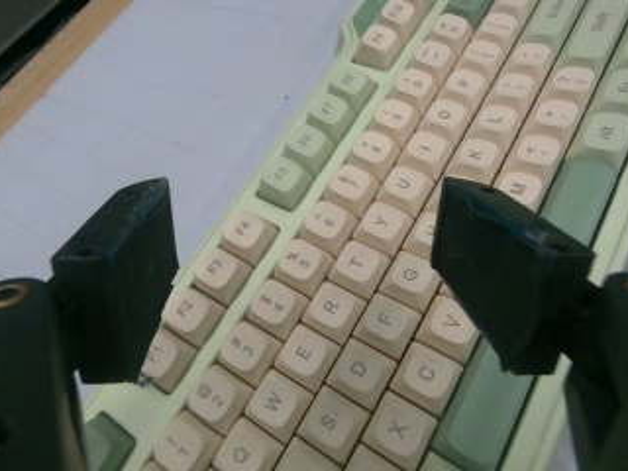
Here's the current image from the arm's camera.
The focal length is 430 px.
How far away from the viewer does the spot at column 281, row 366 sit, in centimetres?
Approximately 14.6cm.
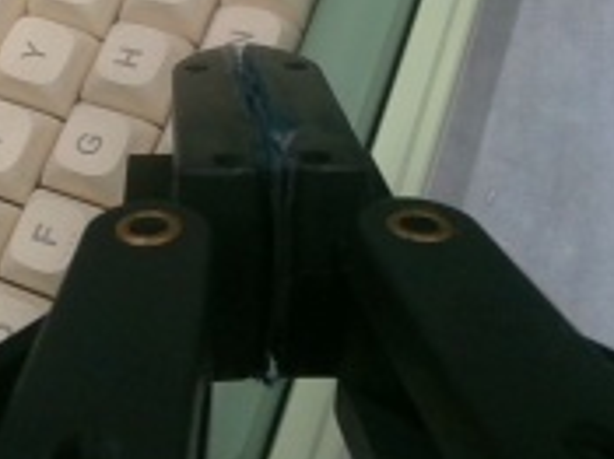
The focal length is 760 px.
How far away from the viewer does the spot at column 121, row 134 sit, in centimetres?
Approximately 13.5cm.
